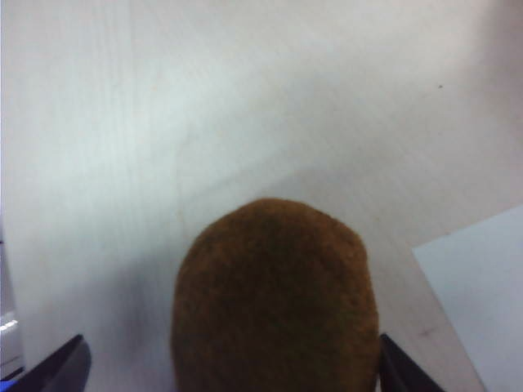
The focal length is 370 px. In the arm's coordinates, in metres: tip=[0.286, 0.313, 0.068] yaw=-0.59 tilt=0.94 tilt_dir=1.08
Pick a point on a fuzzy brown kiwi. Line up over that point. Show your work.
Fuzzy brown kiwi: pixel (274, 314)
Spot straight below the gripper: (231, 339)
Gap right in the picture ≈ 0.011 m
Gap up in the picture ≈ 0.006 m
Picture right, in the arm's axes = (cos(yaw), sin(yaw)) = (cos(-0.59), sin(-0.59)) = (0.831, -0.556)
Picture up, in the arm's axes = (-sin(yaw), cos(yaw)) = (0.556, 0.831)
Move = gap right · picture right + gap up · picture up = 0.011 · (0.831, -0.556) + 0.006 · (0.556, 0.831) = (0.012, -0.001) m
Goal = tip + move = (0.286, 0.313) + (0.012, -0.001) = (0.298, 0.312) m
Length of the move = √(0.012² + (-0.001)²) = 0.012 m
Lined up before moving (within 0.02 m)? 0.012 < 0.02, so yes
